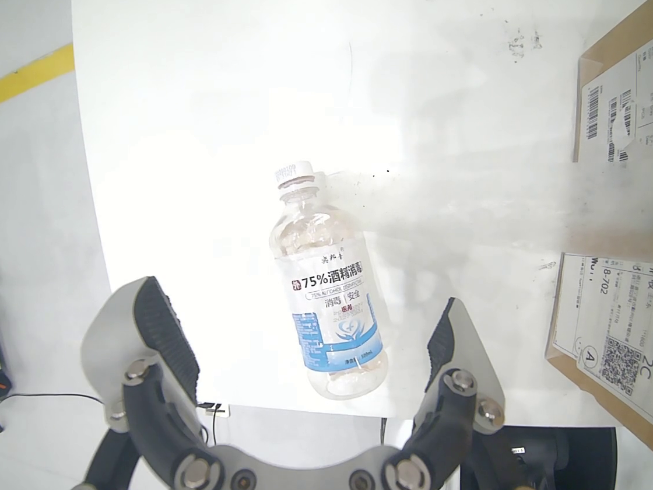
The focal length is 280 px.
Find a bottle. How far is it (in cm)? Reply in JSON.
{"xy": [319, 251], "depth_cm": 18.5}
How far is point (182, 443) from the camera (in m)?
0.070
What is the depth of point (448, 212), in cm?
22.3
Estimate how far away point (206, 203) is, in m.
0.264
